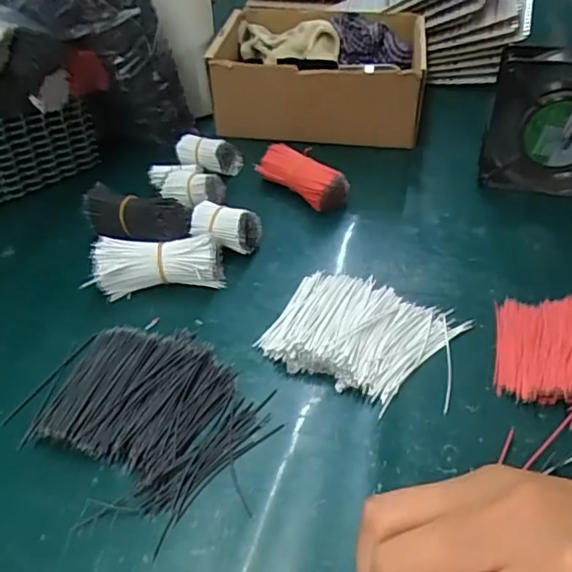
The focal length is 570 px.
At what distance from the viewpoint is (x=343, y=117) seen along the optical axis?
21.83 inches

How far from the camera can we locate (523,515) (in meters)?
0.179

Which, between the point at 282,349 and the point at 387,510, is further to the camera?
the point at 282,349

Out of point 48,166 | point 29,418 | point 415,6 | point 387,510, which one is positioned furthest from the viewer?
point 415,6

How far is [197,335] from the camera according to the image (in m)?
0.386

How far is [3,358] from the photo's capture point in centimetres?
36.9

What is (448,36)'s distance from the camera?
0.660 metres

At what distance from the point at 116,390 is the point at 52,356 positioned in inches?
2.56

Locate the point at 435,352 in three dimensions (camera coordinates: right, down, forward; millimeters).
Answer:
(99, 44, 377)

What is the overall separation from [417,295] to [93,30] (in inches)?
12.97

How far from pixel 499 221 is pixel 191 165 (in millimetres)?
282

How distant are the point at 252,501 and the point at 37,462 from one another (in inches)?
4.74

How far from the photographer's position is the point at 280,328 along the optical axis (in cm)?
38.2

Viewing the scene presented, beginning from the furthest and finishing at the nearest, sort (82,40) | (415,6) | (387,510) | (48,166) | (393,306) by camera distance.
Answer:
1. (415,6)
2. (48,166)
3. (82,40)
4. (393,306)
5. (387,510)

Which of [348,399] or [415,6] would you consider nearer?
[348,399]

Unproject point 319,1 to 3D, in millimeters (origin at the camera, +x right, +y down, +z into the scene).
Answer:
(56, -471, 948)

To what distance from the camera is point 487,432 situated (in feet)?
1.068

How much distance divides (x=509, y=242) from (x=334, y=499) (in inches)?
11.01

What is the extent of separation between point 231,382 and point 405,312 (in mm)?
132

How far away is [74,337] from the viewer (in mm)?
388

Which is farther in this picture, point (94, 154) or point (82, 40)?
point (94, 154)

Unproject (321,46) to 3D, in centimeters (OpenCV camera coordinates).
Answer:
(3.9, -26.0, 61.9)

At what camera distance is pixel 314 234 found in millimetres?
477
